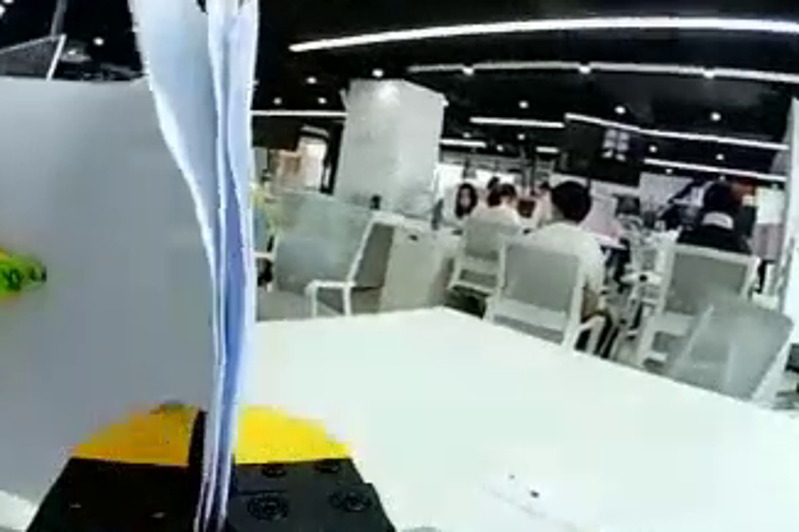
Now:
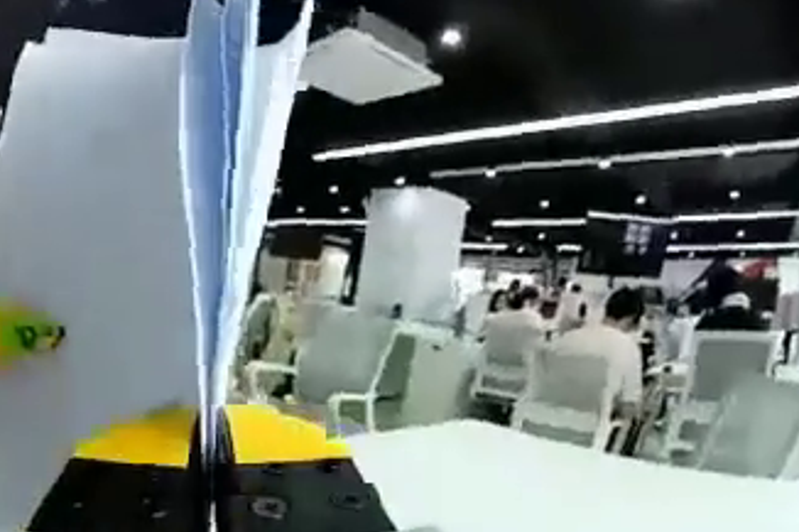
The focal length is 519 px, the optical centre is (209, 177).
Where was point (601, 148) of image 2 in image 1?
[581, 54]
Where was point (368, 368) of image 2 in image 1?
[346, 257]
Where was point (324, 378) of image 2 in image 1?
[303, 266]
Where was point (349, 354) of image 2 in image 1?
[327, 243]
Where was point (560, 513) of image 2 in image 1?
[530, 408]
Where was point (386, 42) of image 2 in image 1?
out of view
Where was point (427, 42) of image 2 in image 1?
out of view
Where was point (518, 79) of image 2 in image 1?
out of view
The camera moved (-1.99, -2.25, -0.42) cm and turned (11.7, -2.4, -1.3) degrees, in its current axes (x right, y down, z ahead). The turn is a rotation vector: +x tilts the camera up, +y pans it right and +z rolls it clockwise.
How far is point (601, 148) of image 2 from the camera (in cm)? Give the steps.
Same point in image 1: (581, 54)
Lens distortion: too large to triangulate
Depth ≈ 421.0 cm
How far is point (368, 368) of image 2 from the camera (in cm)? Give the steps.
Same point in image 1: (346, 257)
Lens distortion: too large to triangulate
Depth ≈ 225.3 cm
